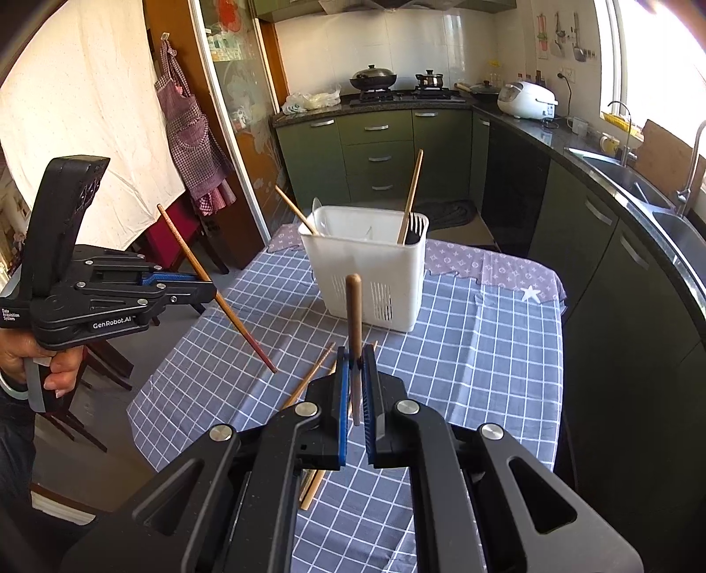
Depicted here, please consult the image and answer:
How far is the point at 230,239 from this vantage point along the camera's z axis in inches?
59.60

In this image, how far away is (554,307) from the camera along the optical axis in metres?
0.352

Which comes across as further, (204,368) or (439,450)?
(204,368)

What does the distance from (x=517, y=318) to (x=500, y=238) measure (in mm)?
1218

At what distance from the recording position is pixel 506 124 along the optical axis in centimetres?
95.2

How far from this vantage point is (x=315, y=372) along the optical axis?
35.3 centimetres

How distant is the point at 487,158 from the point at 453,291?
133.2 centimetres

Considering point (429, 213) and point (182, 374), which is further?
point (429, 213)

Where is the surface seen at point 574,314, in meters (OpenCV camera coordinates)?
(0.772, 0.081, 0.699)

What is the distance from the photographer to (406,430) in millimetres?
74

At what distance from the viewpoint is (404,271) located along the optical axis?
0.284 meters

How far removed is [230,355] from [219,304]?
22.2cm

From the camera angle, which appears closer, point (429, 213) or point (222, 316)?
point (222, 316)

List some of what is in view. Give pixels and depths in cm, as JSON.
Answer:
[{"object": "purple patterned cloth", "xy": [499, 265], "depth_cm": 43.7}, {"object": "white utensil caddy", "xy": [369, 273], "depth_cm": 31.0}]

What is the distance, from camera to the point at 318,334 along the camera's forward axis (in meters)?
0.396

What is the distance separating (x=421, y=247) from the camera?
268 mm

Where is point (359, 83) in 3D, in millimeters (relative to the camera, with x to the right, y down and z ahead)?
(60, -1359, 1405)

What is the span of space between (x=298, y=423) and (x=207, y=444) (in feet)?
0.095
